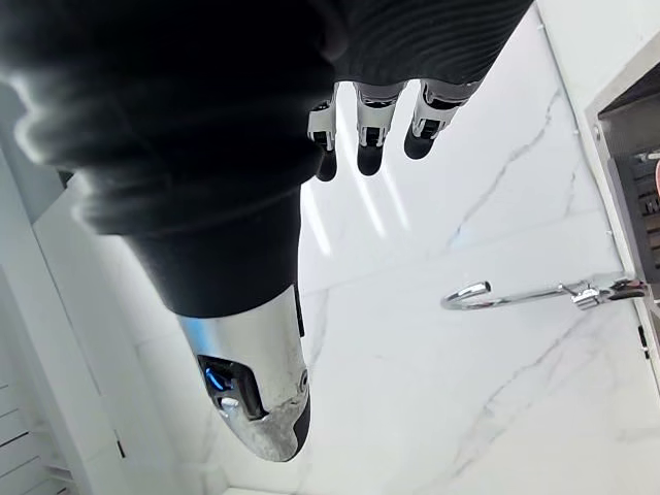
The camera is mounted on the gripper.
[request] Distance of the point at (479, 441) from the lens, in centimetres? Tell me briefly.
[reply] I'd estimate 81.8 cm.
[request] Distance of the point at (392, 385) from the lens, in centimetres? Tell me briefly.
[reply] I'd estimate 91.8 cm.
[request] Distance of the point at (371, 229) from the lens, in centimetres? Tell me briefly.
[reply] I'd estimate 86.4 cm.
[request] Distance of the point at (508, 139) from the lens, in centimetres? Tell me briefly.
[reply] I'd estimate 67.9 cm.
[request] Distance of the point at (106, 246) from the lens, in centimetres? Tell me briefly.
[reply] I'd estimate 153.8 cm.
